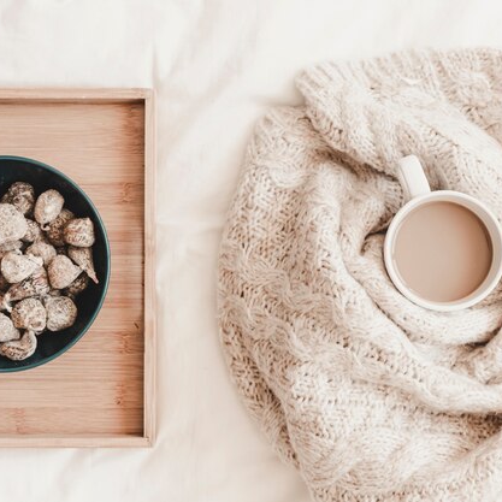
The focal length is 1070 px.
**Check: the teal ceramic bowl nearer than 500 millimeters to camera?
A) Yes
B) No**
B

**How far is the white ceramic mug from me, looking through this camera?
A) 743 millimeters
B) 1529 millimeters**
A

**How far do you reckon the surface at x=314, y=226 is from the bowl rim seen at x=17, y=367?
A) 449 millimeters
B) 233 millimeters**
B

